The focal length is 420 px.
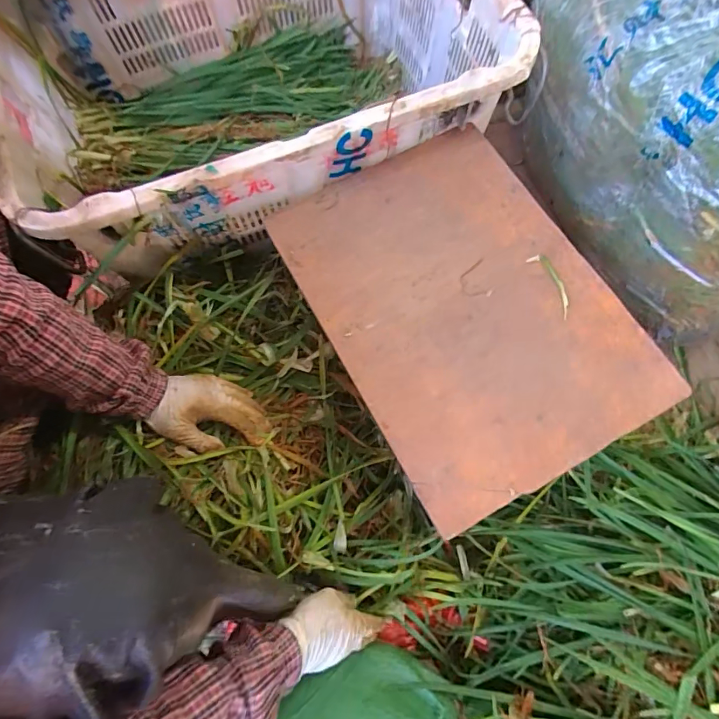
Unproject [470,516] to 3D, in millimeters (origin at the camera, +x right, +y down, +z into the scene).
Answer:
(115, 163, 438)

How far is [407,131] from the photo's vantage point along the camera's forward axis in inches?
21.75

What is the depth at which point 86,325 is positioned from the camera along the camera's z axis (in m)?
0.44

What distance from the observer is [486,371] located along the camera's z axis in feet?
1.59

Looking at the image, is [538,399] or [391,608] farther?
[391,608]

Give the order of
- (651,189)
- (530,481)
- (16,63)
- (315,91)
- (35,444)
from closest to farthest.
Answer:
(530,481), (35,444), (651,189), (16,63), (315,91)

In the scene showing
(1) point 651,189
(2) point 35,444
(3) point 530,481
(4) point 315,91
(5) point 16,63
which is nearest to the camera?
(3) point 530,481

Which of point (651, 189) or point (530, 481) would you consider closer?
point (530, 481)

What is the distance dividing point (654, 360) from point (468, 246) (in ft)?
0.83

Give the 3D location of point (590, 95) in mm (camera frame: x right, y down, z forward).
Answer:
(312, -356, 570)

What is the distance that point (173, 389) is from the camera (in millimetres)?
522

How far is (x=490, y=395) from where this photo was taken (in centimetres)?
47.8

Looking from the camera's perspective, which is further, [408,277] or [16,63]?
[16,63]

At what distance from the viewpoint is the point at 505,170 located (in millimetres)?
571

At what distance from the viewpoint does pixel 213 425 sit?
552 mm

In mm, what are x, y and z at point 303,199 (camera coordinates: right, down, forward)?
(-75, -215, 568)

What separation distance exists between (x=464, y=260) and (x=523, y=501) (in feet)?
1.28

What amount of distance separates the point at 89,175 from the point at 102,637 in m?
0.65

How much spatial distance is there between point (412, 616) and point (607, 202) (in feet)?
2.16

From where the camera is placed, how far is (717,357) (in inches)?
29.89

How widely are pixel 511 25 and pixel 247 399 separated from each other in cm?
62.0

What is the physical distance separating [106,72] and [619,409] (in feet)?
3.13

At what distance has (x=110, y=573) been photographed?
24.2 centimetres
